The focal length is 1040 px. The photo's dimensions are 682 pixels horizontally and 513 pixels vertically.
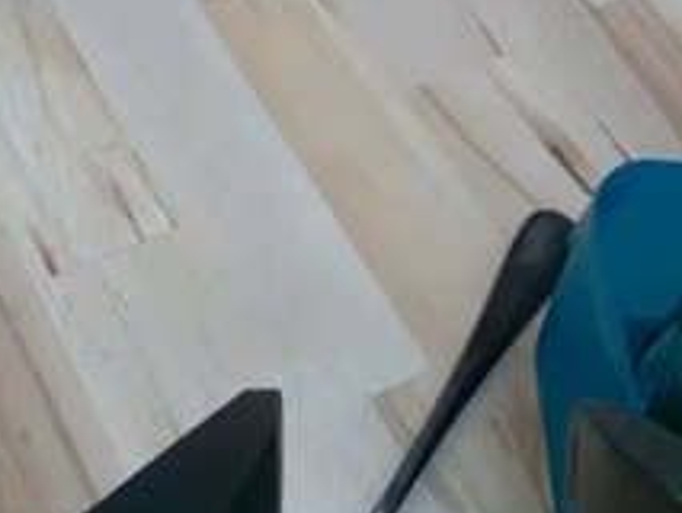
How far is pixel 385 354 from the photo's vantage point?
0.29 meters

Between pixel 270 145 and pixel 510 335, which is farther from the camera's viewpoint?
pixel 270 145

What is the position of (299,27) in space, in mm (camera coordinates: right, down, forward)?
(-14, -77, 350)

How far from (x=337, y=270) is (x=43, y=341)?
8.6 centimetres

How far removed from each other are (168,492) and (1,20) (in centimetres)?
28.4

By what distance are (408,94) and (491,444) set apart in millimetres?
121

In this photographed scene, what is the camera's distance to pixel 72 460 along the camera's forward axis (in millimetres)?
265

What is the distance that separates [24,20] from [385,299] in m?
0.15

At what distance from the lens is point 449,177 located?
329 mm

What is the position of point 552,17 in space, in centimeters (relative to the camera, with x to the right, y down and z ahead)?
(7.5, -8.5, 37.3)

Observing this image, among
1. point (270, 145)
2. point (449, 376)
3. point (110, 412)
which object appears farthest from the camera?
point (270, 145)

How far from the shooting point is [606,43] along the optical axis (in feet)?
1.22

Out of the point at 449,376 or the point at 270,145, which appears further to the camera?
the point at 270,145

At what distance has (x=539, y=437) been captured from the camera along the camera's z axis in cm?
29.0

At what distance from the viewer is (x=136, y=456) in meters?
0.27

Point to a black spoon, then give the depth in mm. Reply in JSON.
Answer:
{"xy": [411, 450], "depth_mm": 279}

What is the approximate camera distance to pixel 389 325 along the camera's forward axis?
30.0 cm

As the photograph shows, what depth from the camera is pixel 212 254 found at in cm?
30.2

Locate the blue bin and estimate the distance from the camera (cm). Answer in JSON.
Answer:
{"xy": [597, 347], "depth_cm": 24.1}
